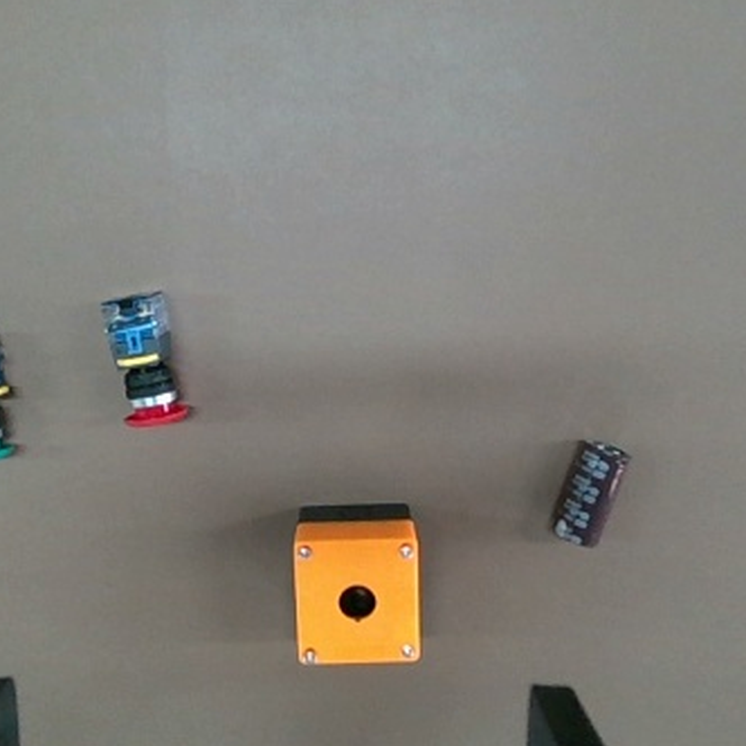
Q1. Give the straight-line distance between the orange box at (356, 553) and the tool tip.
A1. About 13.6 inches straight-line.

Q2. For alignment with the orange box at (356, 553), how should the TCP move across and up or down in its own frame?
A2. It's 1.0 inches to the right and 2.9 inches down.

